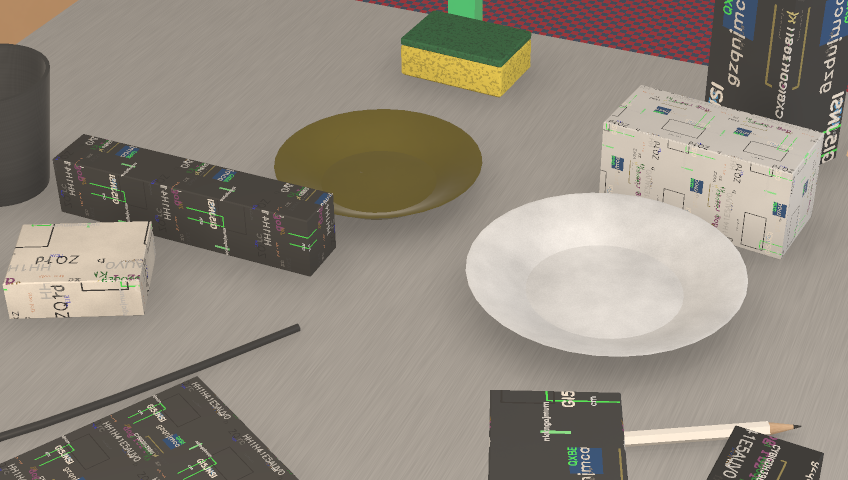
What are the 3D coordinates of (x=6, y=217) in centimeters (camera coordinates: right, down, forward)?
(-29.6, -1.6, 108.7)

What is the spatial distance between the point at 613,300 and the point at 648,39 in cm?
238.3

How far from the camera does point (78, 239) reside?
1013 mm

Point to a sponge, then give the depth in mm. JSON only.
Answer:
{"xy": [466, 53], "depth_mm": 1212}

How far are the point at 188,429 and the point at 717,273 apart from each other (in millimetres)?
368

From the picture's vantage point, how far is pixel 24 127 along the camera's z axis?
1065 millimetres

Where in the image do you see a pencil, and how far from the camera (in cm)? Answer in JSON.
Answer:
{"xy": [699, 433], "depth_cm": 88.0}

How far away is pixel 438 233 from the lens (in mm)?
1064

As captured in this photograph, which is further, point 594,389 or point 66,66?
point 66,66

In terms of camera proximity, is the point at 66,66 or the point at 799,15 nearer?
the point at 799,15

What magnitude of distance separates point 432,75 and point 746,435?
54.4cm

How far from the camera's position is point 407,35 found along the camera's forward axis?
1.239 meters

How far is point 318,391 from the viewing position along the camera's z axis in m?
0.926

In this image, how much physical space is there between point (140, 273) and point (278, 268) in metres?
0.098

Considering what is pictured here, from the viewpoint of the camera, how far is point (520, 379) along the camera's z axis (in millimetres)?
933

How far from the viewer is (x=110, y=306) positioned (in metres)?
0.985

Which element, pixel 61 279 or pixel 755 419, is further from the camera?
pixel 61 279

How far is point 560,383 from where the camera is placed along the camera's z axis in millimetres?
929

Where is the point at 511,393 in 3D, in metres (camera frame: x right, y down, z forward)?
(0.044, 0.078, 0.779)
